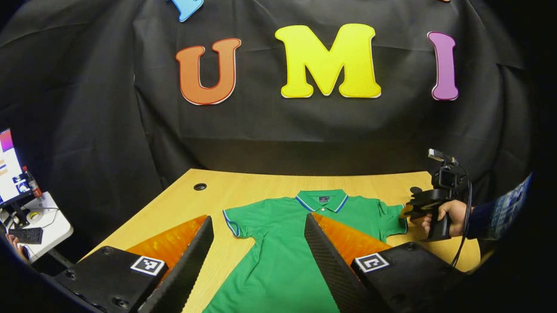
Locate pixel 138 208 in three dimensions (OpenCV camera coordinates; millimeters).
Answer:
(-711, 328, 765)

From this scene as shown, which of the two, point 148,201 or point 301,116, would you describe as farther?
point 148,201

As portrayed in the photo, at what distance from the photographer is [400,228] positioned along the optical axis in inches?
15.93

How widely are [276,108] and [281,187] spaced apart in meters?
0.314

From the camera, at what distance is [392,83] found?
20.30 inches

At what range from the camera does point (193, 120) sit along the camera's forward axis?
0.711m

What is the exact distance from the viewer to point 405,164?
0.623 meters

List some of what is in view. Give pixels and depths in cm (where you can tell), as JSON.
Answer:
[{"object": "wooden table", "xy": [251, 190], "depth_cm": 66.7}, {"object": "green polo shirt", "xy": [274, 262], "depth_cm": 36.2}, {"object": "small white stand", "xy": [45, 226]}]

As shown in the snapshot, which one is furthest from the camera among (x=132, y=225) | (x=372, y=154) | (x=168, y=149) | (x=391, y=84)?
(x=168, y=149)

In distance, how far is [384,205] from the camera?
0.505m

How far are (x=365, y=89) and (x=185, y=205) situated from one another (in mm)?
733

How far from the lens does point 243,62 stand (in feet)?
1.944

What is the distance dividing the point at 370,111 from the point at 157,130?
906 millimetres

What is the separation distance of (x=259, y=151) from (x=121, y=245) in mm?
607

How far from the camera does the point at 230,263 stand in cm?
35.8

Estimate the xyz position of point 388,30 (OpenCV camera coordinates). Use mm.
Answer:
(402, -476, 435)

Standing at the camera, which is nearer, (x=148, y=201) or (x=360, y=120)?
(x=360, y=120)

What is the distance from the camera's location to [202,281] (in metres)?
0.298
